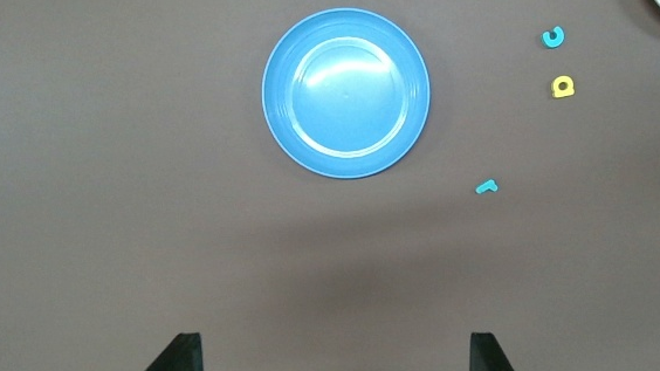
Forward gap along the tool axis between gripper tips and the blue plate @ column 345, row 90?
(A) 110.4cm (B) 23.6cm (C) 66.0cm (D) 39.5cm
D
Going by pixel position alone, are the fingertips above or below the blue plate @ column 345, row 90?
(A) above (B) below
B
